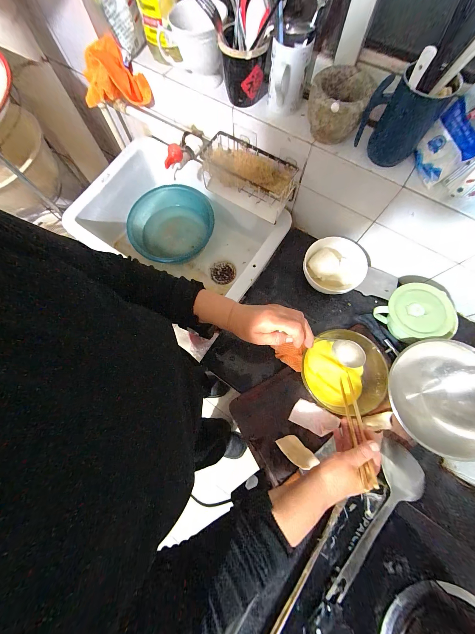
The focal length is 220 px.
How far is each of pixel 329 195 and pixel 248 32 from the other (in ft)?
1.16

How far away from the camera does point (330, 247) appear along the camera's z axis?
1.983 feet

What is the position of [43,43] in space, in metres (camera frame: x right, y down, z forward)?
(-0.594, -0.837, 0.674)

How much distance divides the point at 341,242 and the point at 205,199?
0.47 metres

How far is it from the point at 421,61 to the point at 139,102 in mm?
654

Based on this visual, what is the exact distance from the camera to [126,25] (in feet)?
1.73

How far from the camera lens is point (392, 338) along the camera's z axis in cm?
56.1

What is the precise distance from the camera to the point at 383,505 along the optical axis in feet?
1.34

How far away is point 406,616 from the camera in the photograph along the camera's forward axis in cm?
36.1

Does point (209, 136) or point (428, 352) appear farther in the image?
point (209, 136)

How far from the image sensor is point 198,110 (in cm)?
55.7

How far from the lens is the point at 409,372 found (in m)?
0.54

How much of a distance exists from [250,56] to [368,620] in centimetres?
101.8

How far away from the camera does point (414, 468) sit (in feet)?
1.53

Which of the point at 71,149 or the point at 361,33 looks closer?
the point at 361,33

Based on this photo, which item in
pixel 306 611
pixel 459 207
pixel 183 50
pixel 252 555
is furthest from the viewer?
pixel 183 50

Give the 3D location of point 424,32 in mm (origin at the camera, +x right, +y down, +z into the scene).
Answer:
(325, -493, 382)

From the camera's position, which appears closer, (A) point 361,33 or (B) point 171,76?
(A) point 361,33

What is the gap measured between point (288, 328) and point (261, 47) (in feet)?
1.71

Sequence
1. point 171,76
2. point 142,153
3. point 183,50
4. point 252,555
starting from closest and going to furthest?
point 252,555 < point 183,50 < point 171,76 < point 142,153

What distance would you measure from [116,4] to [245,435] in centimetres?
103.3

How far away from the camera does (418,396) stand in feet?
1.68

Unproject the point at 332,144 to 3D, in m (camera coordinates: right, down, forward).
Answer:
(0.200, -0.363, 0.464)
